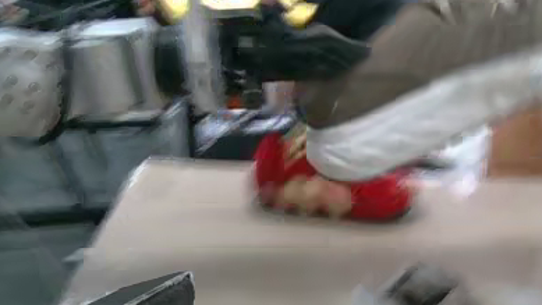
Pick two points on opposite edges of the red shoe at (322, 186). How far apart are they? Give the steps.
Physical span ≈ 14.9 cm
Edges: (254, 166), (407, 211)
Span in pixels = √((407 - 254)² + (211 - 166)²) = 159 px
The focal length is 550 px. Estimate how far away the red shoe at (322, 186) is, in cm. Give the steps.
Depth = focal length × physical span / span in pixels = 550 × 14.9 / 159 = 51.5 cm
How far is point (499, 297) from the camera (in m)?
0.33
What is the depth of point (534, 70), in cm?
37.1
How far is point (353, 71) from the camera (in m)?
0.38
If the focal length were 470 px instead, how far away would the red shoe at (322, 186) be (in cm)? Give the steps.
Depth = focal length × physical span / span in pixels = 470 × 14.9 / 159 = 44.0 cm
